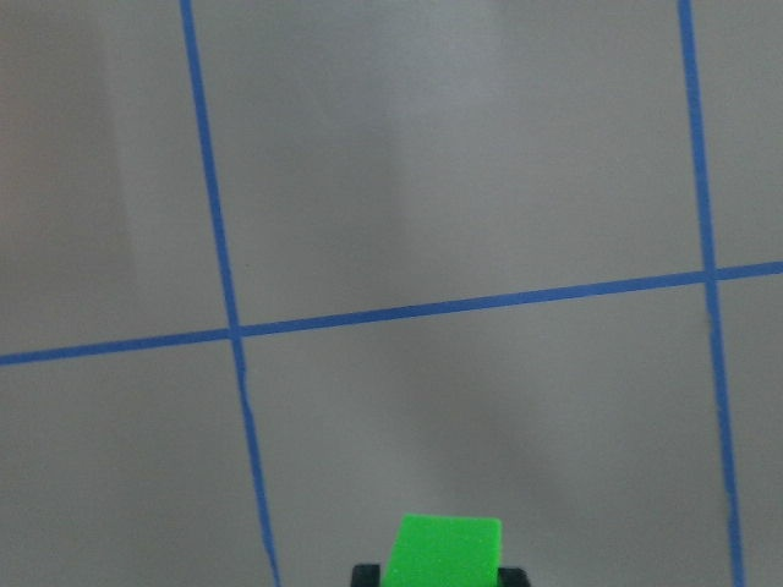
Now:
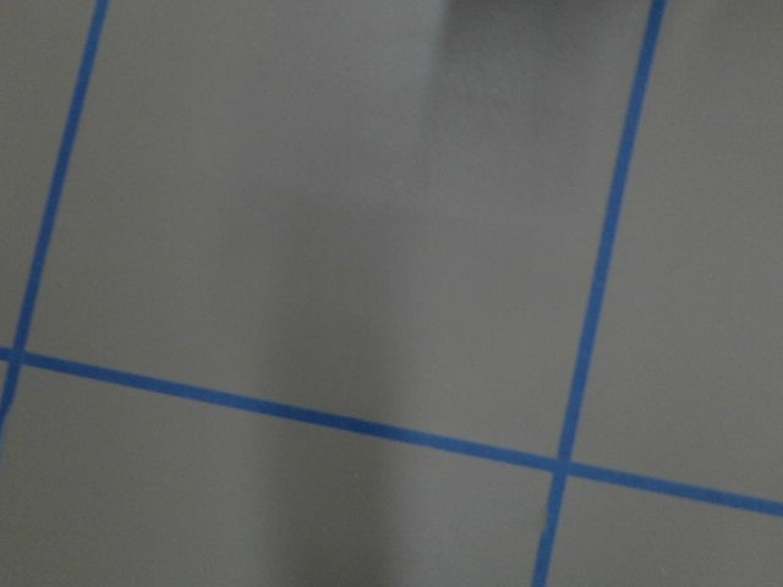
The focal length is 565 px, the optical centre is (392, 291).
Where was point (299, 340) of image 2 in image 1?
[455, 248]
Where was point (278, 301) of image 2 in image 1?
[427, 222]
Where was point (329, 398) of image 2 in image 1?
[497, 285]
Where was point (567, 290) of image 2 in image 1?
[670, 127]
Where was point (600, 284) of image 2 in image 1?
[697, 111]
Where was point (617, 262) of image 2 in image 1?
[706, 87]
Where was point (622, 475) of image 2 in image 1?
[763, 265]
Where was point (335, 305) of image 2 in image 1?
[476, 208]
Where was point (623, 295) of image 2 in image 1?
[720, 114]
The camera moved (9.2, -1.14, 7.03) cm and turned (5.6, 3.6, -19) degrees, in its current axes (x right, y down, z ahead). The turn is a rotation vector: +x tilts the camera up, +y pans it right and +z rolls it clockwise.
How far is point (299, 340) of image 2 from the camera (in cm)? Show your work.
Match in image 1: (455, 248)
Lens distortion: small
Without the rotation = (455, 248) rotated by (-5.6, -3.6, 19) degrees = (421, 319)
Disparity in x = 421 - 299 = 122 px
Pixels from centre = 421 - 392 = 29 px
Depth = (focal length · move right - pixels from centre · move ahead) / disparity = (565 · 9.2 - 29 · 7.03) / 122 = (5198 - 203.87) / 122 = 4994.13 / 122 = 40.9 cm
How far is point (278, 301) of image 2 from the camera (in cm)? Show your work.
Match in image 1: (427, 222)
Lens distortion: small
Without the rotation = (427, 222) rotated by (-5.6, -3.6, 19) degrees = (403, 286)
Disparity in x = 403 - 278 = 125 px
Pixels from centre = 403 - 392 = 11 px
Depth = (focal length · move right - pixels from centre · move ahead) / disparity = (565 · 9.2 - 11 · 7.03) / 125 = (5198 - 77.33) / 125 = 5120.67 / 125 = 41.0 cm
